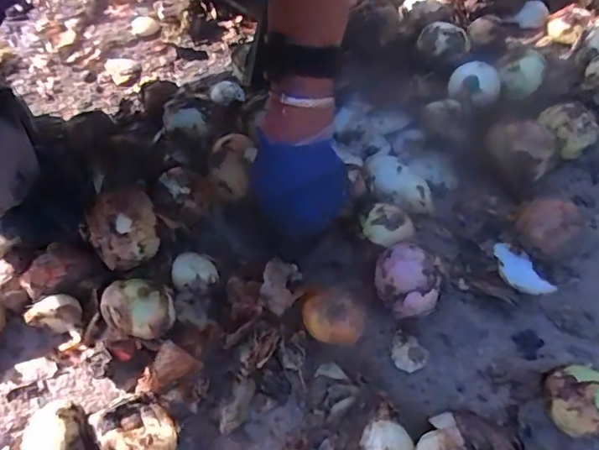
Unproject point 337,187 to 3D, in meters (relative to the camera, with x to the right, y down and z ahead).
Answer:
(0.037, -0.036, 0.470)

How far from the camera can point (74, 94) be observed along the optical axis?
0.640m

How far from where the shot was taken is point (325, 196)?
0.476 metres

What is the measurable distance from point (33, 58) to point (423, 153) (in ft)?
1.775

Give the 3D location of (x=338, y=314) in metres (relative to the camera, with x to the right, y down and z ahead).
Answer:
(0.032, 0.074, 0.405)

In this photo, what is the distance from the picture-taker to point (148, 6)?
2.367ft

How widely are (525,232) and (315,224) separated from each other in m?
0.201

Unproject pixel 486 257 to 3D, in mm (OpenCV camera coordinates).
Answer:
(185, 32, 486)

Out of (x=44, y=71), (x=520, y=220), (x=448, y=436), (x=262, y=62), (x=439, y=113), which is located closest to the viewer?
(x=448, y=436)

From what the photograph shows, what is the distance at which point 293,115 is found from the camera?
1.301 ft

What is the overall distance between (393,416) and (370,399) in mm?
23

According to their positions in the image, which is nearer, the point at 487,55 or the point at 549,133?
the point at 549,133

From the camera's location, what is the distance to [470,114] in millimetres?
537

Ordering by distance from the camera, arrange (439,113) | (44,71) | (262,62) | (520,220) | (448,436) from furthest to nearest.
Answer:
1. (44,71)
2. (439,113)
3. (520,220)
4. (262,62)
5. (448,436)

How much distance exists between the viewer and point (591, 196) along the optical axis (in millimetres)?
526

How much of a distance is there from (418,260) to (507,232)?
12.5cm

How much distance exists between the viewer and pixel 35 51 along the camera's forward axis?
0.683 metres

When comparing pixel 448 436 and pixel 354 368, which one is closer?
pixel 448 436

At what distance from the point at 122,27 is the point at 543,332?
66.3 cm

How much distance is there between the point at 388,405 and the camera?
1.326 ft

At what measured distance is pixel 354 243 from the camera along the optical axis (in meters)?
0.482

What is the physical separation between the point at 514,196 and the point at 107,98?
50.5 centimetres

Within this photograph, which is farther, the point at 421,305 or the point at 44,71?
the point at 44,71
